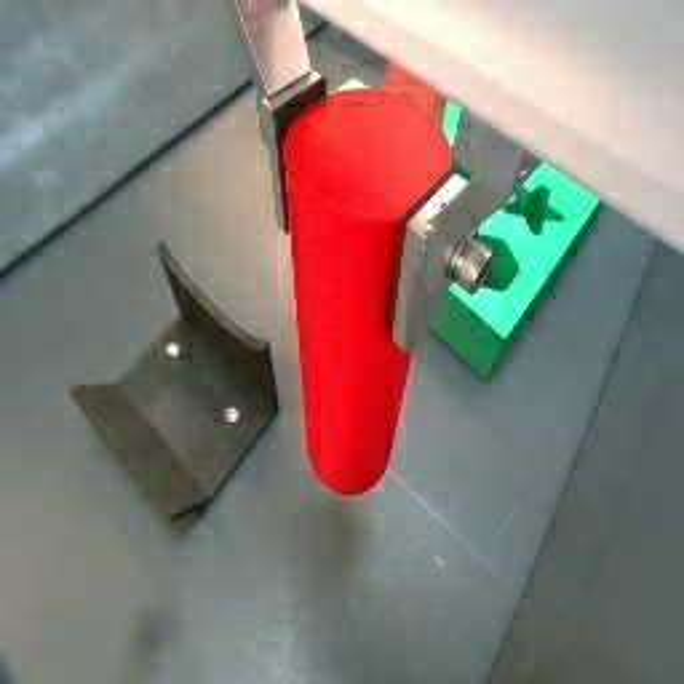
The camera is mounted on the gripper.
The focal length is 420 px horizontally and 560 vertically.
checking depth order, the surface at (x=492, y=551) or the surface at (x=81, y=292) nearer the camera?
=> The surface at (x=492, y=551)
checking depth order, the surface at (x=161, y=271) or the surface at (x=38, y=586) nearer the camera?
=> The surface at (x=38, y=586)
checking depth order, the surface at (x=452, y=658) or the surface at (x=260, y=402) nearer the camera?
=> The surface at (x=452, y=658)
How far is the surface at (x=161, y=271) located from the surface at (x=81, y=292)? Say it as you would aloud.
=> Eight centimetres
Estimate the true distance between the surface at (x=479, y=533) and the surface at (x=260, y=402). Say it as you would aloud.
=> Nineteen centimetres
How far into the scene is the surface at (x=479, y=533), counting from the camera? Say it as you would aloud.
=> Thirty-one centimetres
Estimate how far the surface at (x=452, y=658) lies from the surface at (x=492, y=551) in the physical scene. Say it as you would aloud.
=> Six centimetres
